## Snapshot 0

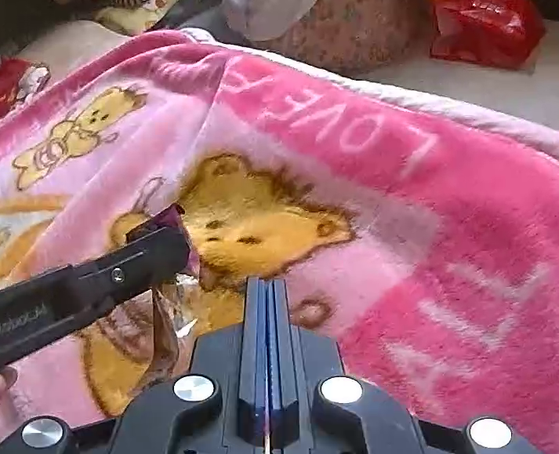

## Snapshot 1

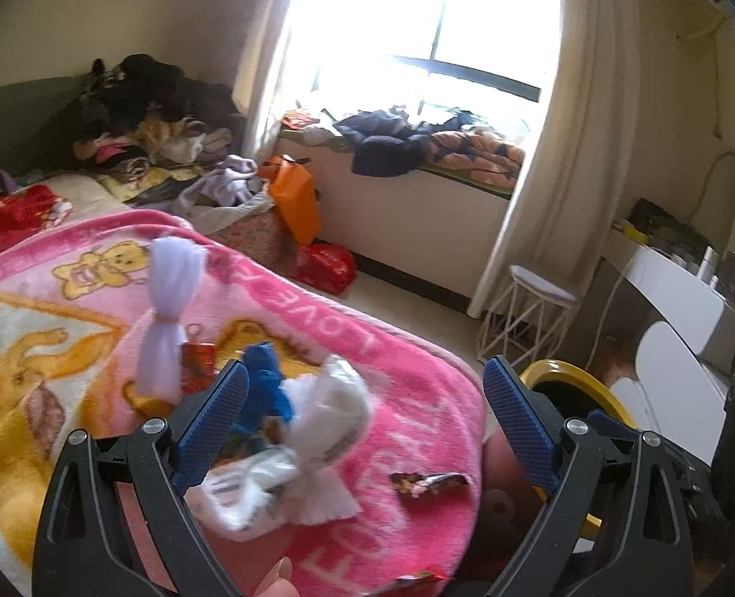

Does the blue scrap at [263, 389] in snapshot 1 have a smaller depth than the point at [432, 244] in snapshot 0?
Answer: Yes
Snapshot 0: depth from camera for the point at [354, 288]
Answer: 25.7 centimetres
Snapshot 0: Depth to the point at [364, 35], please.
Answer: 132.1 centimetres
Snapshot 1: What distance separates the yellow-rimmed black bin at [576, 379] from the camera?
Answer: 35.7 centimetres
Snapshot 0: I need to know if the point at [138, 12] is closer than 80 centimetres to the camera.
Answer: No
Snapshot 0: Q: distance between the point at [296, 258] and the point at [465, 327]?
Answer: 11.1 centimetres
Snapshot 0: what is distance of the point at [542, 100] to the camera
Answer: 104.3 centimetres
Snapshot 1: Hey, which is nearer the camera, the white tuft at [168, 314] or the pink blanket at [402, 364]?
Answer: The white tuft
